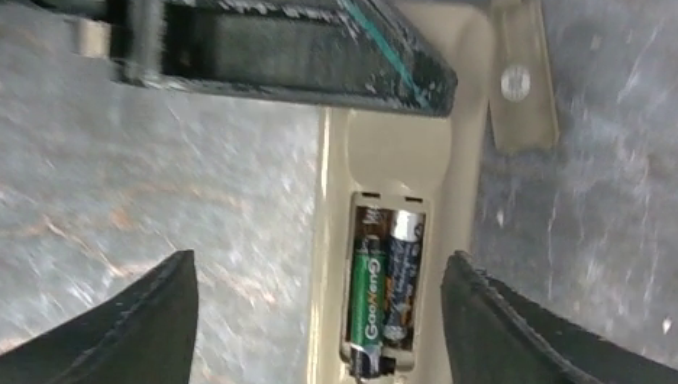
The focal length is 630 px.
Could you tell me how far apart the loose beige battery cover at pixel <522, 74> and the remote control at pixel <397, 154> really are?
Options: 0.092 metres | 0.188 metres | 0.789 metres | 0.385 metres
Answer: 0.092 metres
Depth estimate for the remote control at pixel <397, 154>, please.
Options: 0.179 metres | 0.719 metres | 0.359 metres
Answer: 0.179 metres
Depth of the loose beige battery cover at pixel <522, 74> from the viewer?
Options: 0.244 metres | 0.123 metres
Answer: 0.244 metres
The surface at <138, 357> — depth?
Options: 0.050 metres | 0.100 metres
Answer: 0.100 metres
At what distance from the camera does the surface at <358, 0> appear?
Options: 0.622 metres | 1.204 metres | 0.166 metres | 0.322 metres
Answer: 0.166 metres
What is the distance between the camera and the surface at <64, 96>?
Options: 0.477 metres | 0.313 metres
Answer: 0.313 metres
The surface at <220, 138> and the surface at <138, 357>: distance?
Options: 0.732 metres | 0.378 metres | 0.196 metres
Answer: 0.196 metres
